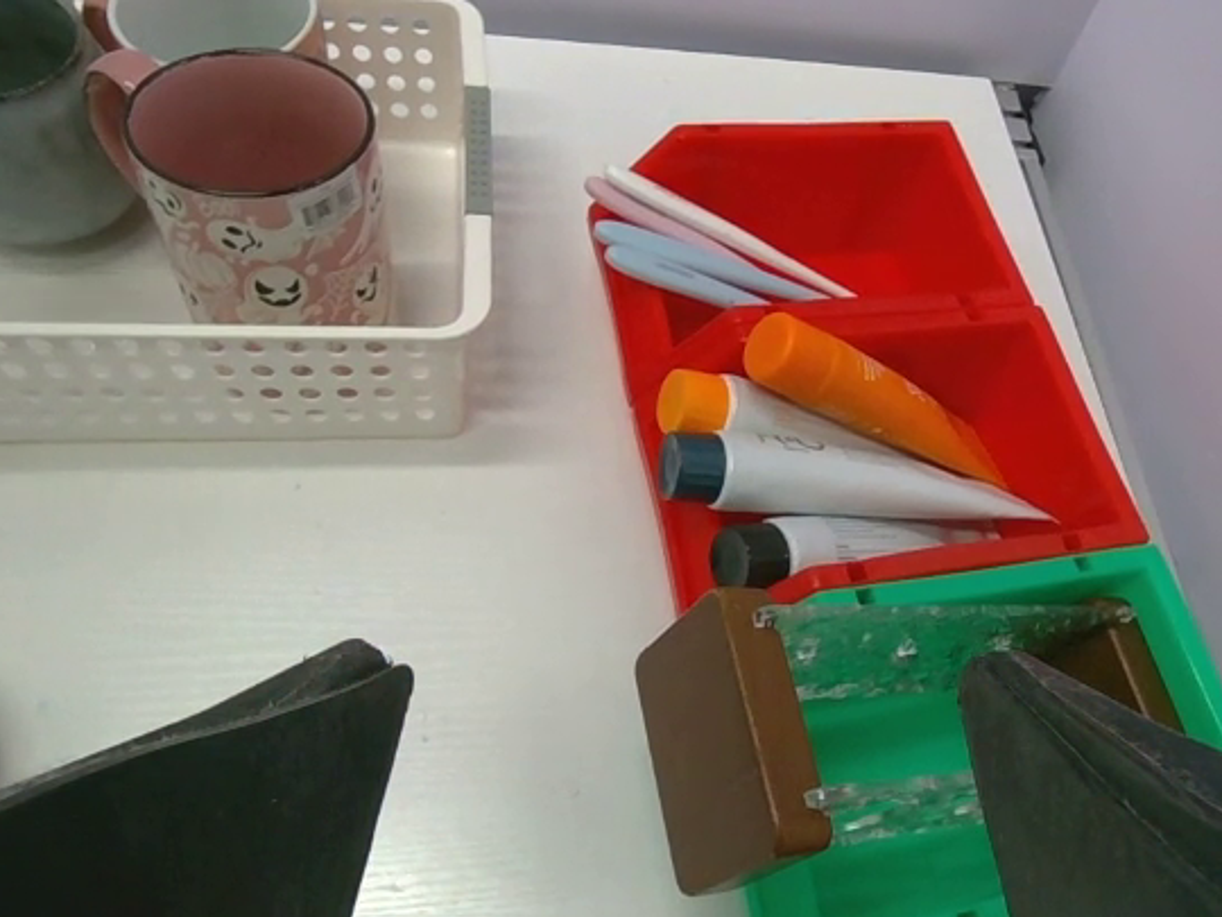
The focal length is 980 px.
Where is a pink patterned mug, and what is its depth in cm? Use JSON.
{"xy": [234, 130], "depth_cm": 35.0}
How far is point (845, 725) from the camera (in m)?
0.39
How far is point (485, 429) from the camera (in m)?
0.45
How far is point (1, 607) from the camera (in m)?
0.37
